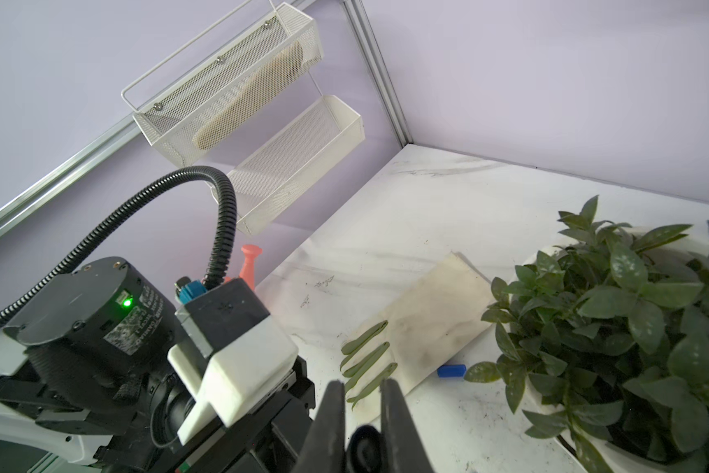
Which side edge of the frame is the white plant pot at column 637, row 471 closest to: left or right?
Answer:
Right.
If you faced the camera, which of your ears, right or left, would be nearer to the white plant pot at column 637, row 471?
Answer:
Left.
